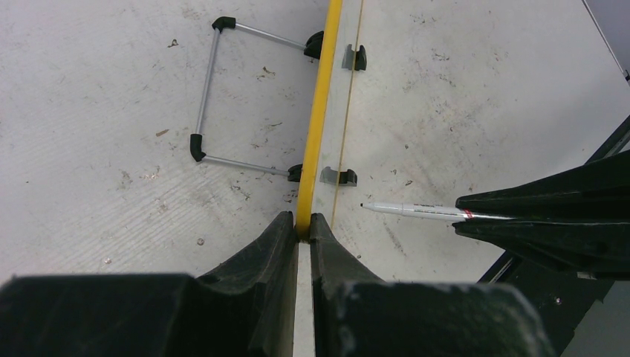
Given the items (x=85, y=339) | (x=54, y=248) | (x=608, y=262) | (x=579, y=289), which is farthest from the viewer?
(x=579, y=289)

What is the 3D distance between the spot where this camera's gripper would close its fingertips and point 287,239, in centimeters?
3.9

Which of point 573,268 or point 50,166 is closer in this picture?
point 573,268

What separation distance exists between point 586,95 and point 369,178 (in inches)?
17.39

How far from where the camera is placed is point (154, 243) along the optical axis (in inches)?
11.46

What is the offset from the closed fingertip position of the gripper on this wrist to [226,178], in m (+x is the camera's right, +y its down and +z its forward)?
(-0.081, -0.021, 0.170)

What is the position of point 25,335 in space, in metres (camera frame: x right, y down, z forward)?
(-0.027, 0.015, 0.030)

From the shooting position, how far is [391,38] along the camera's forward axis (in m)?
0.41

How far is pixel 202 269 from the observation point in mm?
302

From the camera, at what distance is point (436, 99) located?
0.42 meters

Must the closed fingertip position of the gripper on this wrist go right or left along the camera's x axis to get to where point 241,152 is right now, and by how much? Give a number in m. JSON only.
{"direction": "left", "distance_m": 0.067}

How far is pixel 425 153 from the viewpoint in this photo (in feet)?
1.32

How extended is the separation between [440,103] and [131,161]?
0.37 meters

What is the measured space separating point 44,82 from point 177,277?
0.34 metres

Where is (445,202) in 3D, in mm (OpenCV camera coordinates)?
(167, 25, 404)

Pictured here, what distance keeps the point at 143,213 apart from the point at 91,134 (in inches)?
3.27

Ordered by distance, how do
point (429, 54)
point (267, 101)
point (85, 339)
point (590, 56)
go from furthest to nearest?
1. point (590, 56)
2. point (429, 54)
3. point (267, 101)
4. point (85, 339)

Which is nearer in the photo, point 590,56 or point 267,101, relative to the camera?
point 267,101

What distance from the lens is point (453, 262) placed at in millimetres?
397

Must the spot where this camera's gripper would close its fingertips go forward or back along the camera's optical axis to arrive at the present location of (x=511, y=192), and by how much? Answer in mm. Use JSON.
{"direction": "forward", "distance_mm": 67}

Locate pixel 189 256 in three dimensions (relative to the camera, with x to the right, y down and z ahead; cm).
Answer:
(-11.6, 6.9, 29.9)

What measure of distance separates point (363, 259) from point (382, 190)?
0.08 m

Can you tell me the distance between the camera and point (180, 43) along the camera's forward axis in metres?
0.32

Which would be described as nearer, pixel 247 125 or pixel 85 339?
pixel 85 339

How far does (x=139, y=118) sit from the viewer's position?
0.984 ft

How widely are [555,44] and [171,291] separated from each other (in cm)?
67.7

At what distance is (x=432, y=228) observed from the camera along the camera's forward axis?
393 mm
